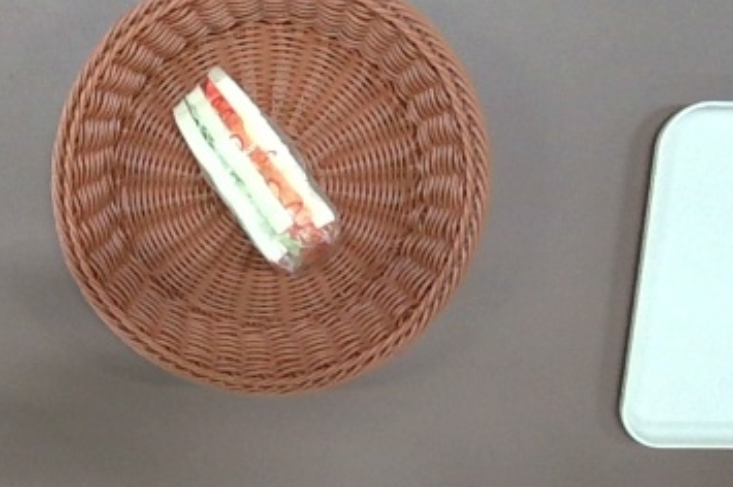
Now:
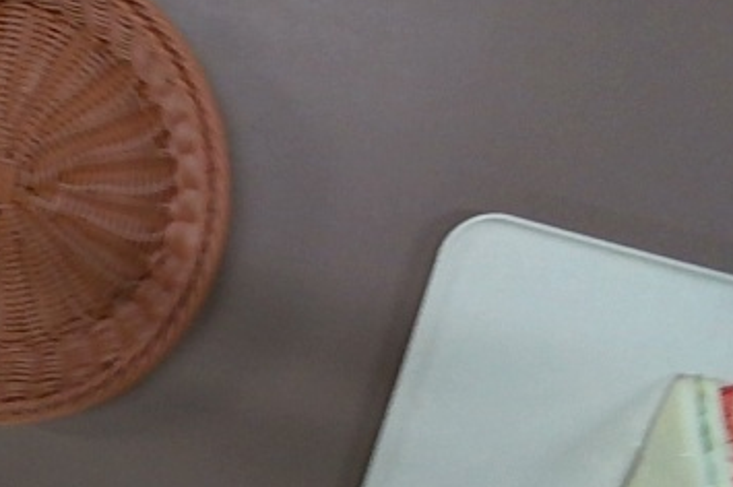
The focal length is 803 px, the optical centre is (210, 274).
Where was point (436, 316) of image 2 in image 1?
[663, 204]
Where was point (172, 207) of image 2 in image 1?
[420, 166]
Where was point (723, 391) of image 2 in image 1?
out of view
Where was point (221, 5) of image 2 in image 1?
out of view
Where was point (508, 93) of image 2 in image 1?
out of view
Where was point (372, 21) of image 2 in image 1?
out of view
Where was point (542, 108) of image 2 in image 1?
[721, 0]
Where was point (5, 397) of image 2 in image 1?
[318, 365]
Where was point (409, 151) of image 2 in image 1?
[612, 67]
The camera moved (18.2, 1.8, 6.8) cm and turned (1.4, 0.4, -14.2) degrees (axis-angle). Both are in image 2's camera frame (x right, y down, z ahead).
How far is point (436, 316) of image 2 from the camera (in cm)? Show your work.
In image 1: (663, 204)
Lens distortion: small
Without the rotation = (663, 204) rotated by (-1.4, -0.4, 14.2) degrees = (657, 336)
Parallax in x = 657 - 436 = 221 px
Pixels from centre = 657 - 210 = 447 px
Depth = (focal length * move right - pixels from centre * move ahead) / parallax = (803 * 18.2 - 447 * 6.8) / 221 = (14614.6 - 3039.6) / 221 = 11575 / 221 = 52.4 cm
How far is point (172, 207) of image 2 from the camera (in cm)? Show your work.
In image 1: (420, 166)
Lens distortion: small
Without the rotation = (420, 166) rotated by (-1.4, -0.4, 14.2) degrees = (431, 240)
Parallax in x = 431 - 172 = 259 px
Pixels from centre = 431 - 210 = 221 px
Depth = (focal length * move right - pixels from centre * move ahead) / parallax = (803 * 18.2 - 221 * 6.8) / 259 = (14614.6 - 1502.8) / 259 = 13111.8 / 259 = 50.6 cm
